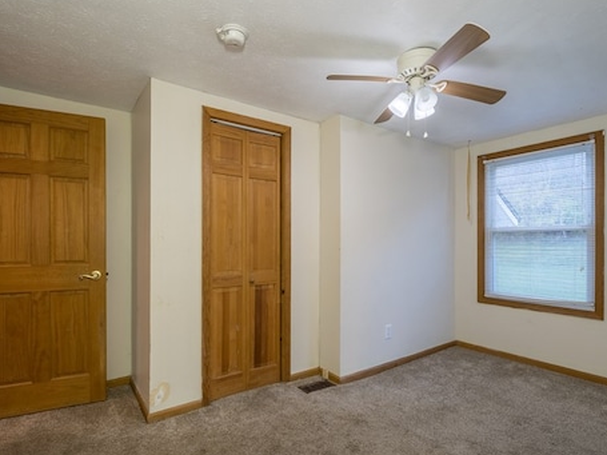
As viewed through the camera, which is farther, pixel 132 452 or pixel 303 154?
pixel 303 154

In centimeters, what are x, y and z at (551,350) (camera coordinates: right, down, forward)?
(247, 123, 339)

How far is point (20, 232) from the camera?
2.44 m

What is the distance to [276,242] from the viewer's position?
10.1ft

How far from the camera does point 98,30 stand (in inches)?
74.0

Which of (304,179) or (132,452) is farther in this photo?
(304,179)

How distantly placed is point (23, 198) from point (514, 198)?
4547mm

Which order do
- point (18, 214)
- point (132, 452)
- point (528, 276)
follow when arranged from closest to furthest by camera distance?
point (132, 452), point (18, 214), point (528, 276)

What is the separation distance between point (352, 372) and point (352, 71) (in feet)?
8.16

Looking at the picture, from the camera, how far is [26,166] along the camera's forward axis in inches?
97.2

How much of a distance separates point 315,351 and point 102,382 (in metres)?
1.81

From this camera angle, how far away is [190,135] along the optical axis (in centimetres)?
258

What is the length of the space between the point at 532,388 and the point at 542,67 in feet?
8.38

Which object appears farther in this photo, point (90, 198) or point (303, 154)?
point (303, 154)

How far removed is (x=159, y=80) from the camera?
8.06 ft

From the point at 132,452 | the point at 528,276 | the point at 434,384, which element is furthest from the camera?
the point at 528,276

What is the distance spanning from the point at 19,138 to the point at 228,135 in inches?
59.3

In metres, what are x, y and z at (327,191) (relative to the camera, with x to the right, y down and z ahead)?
(0.22, -0.33, 3.24)

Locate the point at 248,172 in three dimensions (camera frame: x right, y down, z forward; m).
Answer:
(-0.47, -0.46, 2.92)

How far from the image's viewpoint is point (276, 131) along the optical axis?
3.06 m

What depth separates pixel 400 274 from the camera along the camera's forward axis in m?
3.60

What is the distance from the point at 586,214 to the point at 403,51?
2.57 metres

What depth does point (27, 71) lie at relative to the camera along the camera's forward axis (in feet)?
7.60
